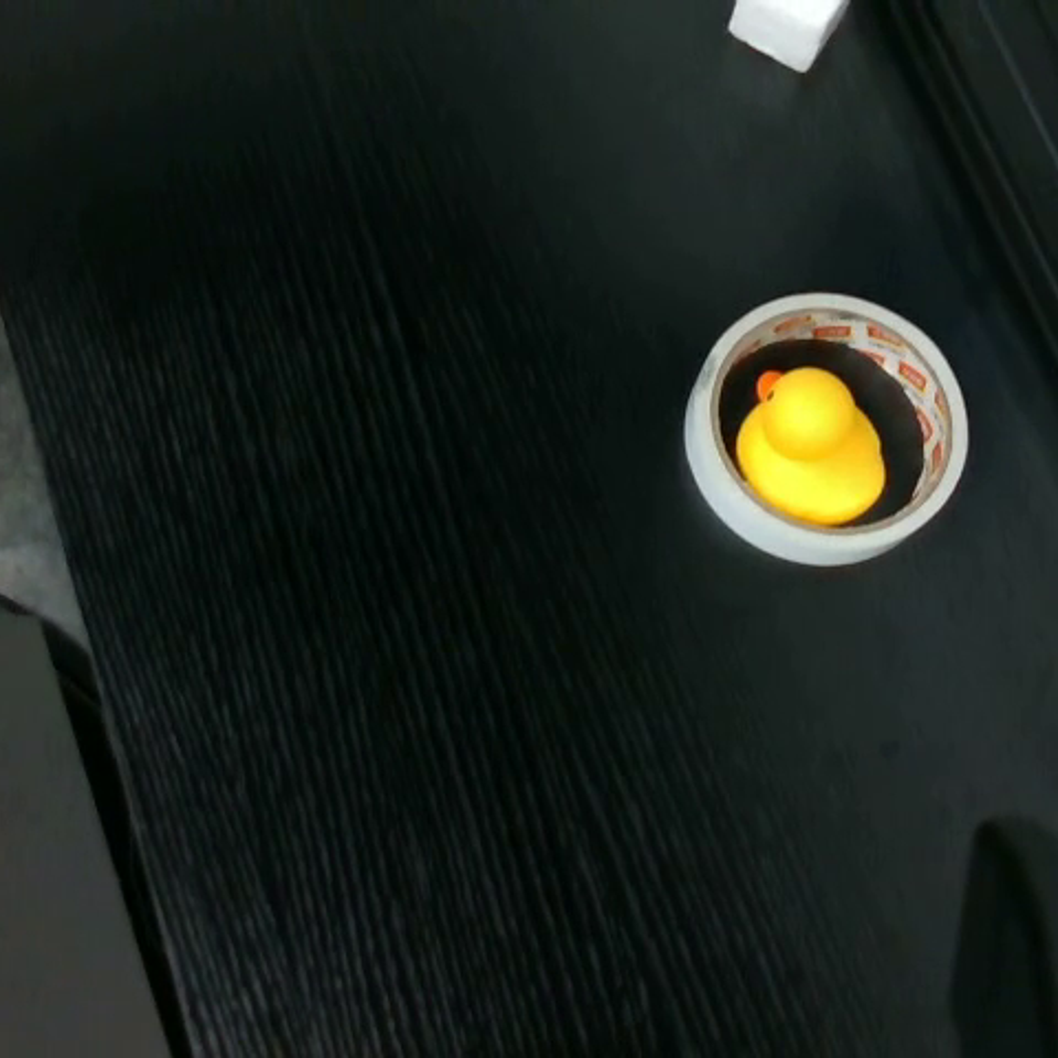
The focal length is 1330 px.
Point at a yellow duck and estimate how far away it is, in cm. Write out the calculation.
Position in the image: (807, 450)
Edge pixels: (746, 417), (885, 473)
Apparent size = √((885 − 746)² + (473 − 417)²) = 150 px
Real size ≈ 5.1 cm
Distance = focal length × real size / apparent size = 1330 × 5.1 / 150 = 45.2 cm
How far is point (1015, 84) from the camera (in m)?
0.512
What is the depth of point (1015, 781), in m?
0.446
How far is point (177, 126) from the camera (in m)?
0.483
